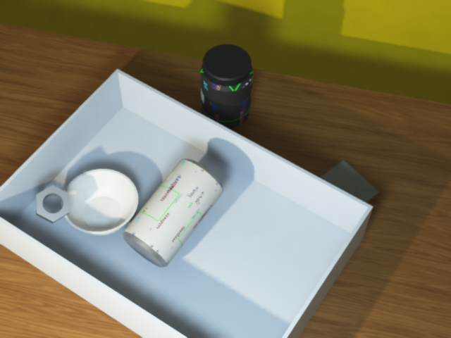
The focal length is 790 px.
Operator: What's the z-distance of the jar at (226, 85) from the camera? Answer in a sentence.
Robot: Relative to the camera, the jar at (226, 85) sits at a depth of 101.2 cm.
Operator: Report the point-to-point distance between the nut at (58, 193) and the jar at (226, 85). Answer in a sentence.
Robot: A string stretched from the nut at (58, 193) to the jar at (226, 85) would measure 25.1 cm.
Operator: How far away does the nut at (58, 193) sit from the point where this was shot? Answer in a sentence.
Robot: The scene depth at the nut at (58, 193) is 95.0 cm.
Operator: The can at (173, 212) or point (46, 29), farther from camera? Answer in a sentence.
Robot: As for the can at (173, 212) and point (46, 29), the farther away is point (46, 29).
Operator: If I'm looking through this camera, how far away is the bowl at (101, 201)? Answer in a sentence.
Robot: Judging by eye, the bowl at (101, 201) is 101.3 cm from the camera.
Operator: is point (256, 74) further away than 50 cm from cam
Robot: Yes.
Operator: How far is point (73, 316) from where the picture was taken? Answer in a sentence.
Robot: The distance between the lens and point (73, 316) is 93.1 cm.
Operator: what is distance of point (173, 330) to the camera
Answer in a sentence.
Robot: From the viewpoint of this photo, point (173, 330) is 84.4 cm away.
